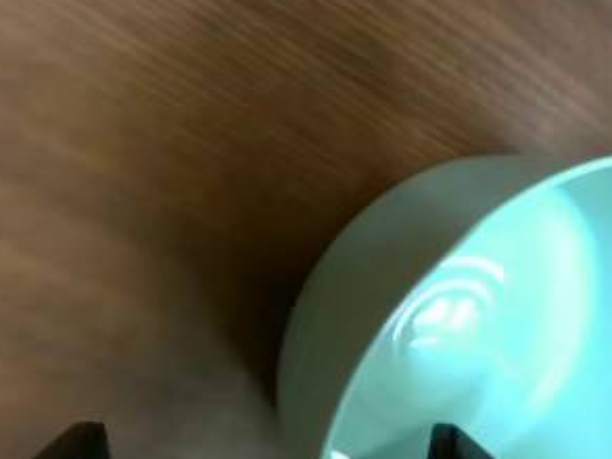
range to the spot at 80,228:
13 cm.
d(the spot at 529,263, the spot at 454,145):
4 cm.
depth at the spot at 529,263:
19 cm.
real distance the spot at 80,228 to the spot at 245,182:
4 cm.
the spot at 291,74 depth value:
14 cm.
the spot at 115,226 depth from viewpoint:
14 cm.
